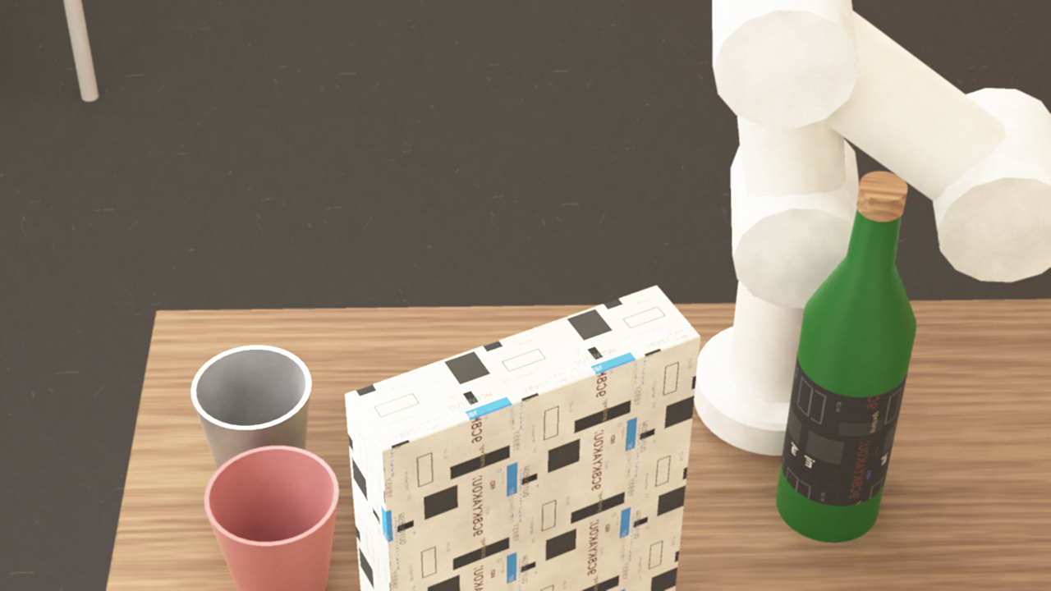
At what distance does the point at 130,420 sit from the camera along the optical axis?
254.2 cm

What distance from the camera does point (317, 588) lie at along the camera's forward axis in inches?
50.01

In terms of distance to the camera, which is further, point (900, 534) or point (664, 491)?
point (900, 534)

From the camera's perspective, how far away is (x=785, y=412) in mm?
1378

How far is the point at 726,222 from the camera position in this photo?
287.5 cm

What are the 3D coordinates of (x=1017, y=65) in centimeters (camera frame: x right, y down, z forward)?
(86.4, -40.4, 320.6)

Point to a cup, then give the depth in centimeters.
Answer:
(252,400), 135.9 centimeters

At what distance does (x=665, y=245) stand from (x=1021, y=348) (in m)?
1.367

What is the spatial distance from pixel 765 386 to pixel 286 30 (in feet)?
6.753

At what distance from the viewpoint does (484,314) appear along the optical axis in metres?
1.508

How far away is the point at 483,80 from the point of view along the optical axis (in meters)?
3.156

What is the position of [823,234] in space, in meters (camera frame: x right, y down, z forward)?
(0.204, -0.042, 1.253)

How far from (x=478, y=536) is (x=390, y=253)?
172.8 cm

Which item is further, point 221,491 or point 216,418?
point 216,418

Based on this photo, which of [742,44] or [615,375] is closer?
[615,375]

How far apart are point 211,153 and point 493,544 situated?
6.496 ft

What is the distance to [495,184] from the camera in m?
2.943

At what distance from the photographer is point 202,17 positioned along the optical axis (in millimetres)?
3295
